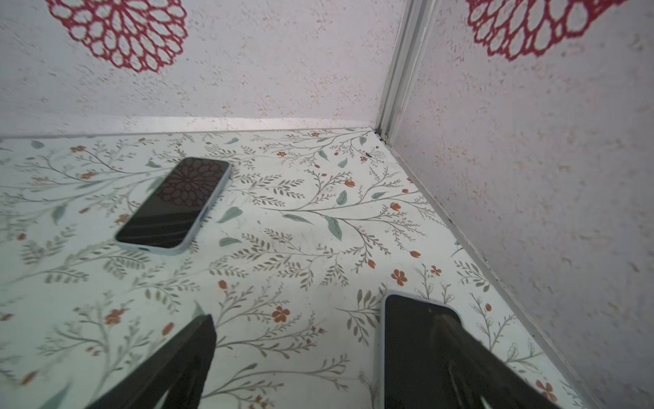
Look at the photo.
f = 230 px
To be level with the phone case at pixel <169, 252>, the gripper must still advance 0.13 m.
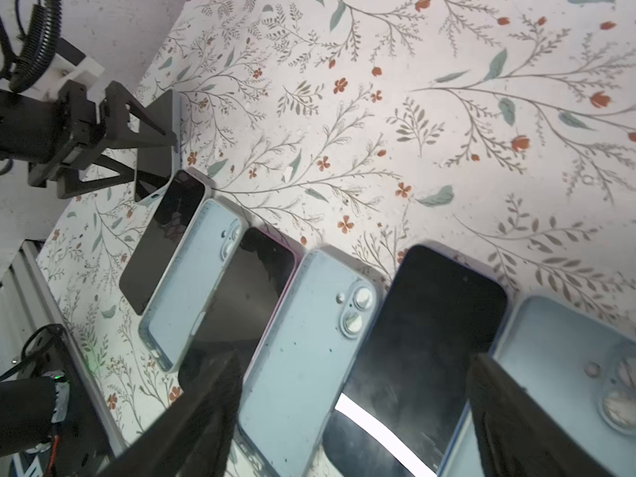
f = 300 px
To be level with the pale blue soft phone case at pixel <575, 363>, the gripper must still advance 0.05 m.
